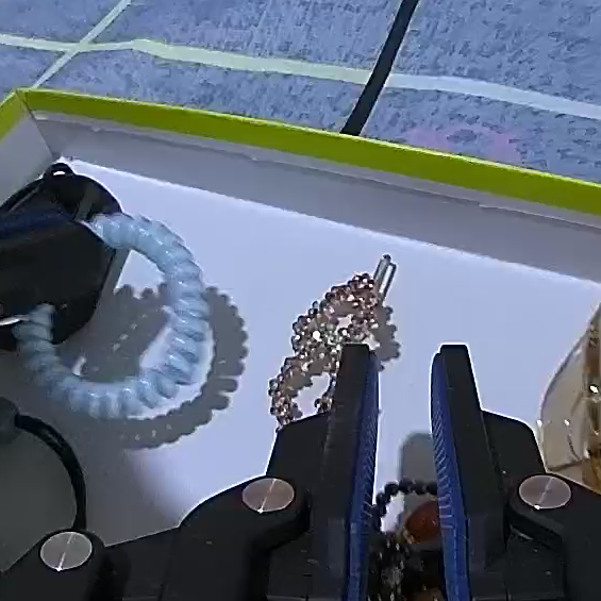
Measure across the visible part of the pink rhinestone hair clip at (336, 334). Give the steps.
Actual size ~ 4.0 cm
Edge pixels: (268, 391), (387, 292)
Apparent size = sqrt((387 - 268)**2 + (391 - 292)**2) = 155 px
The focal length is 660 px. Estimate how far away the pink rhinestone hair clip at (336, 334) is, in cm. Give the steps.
Distance from the camera = focal length * actual size / apparent size = 660 * 4.0 / 155 = 17.0 cm
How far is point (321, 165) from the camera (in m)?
0.183
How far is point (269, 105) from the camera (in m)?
0.239
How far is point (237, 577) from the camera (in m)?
0.061
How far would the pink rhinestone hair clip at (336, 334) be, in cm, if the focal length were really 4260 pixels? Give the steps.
Distance from the camera = focal length * actual size / apparent size = 4260 * 4.0 / 155 = 109.9 cm
